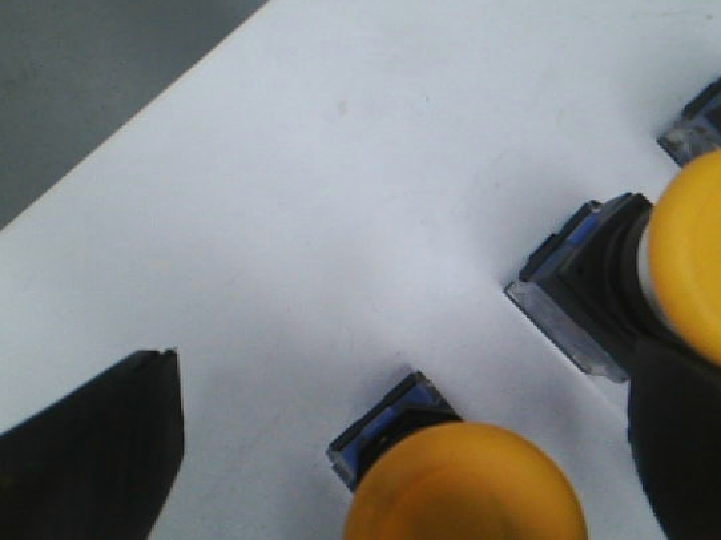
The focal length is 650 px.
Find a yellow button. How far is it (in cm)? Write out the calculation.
Position in the image: (464, 508)
Edge pixels: (353, 505), (579, 505)
Size in pixels = 579 − 353 = 226 px
Actual size ≈ 3.5 cm
Distance from the camera = focal length × actual size / size in pixels = 650 × 3.5 / 226 = 10.1 cm
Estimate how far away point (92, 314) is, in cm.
16.8
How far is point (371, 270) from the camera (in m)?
0.18
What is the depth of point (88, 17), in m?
0.94
